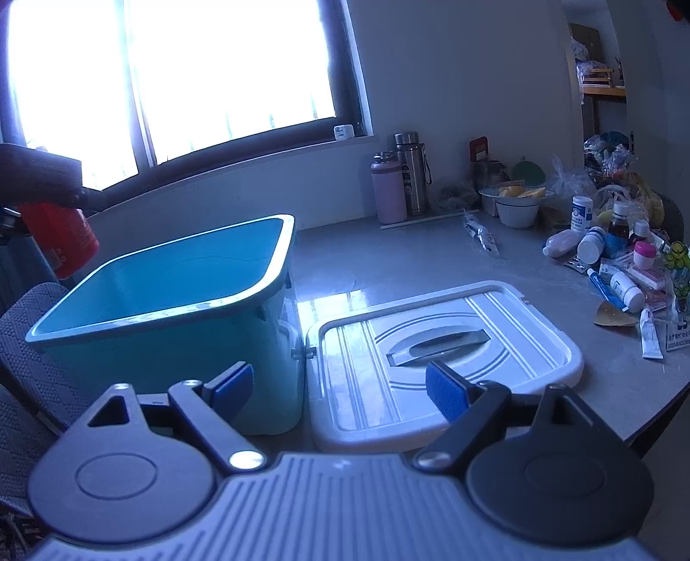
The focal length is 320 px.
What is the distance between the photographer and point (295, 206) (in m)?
0.918

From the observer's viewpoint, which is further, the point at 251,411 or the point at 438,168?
the point at 438,168

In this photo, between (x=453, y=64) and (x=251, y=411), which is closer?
(x=251, y=411)

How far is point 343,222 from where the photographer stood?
94.5 cm

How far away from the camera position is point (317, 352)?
15.92 inches

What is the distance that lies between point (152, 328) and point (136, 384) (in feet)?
0.313

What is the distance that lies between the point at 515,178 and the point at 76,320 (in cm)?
111.3

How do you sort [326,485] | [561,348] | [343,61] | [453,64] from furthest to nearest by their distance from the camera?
[343,61] > [453,64] > [561,348] > [326,485]

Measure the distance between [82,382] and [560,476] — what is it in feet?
1.301

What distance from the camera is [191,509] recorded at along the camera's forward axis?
39 mm

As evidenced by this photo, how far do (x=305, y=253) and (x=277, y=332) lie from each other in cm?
52.5

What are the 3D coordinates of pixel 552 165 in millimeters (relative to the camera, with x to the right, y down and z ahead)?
(781, -457, 913)

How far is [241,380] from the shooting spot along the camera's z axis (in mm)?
121

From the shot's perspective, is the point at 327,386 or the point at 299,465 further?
the point at 327,386

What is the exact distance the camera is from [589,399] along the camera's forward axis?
0.257 m

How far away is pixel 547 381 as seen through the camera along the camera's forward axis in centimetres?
27.6

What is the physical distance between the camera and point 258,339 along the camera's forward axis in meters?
0.243

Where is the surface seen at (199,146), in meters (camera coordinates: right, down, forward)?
(-0.486, -0.503, 0.962)

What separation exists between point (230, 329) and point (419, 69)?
92.1 centimetres

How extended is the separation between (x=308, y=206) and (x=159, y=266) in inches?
22.68

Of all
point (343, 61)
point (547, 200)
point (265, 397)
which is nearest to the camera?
point (265, 397)

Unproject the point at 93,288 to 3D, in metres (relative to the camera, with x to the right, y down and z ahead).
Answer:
(-0.359, -0.003, 0.368)

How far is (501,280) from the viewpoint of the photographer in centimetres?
50.3
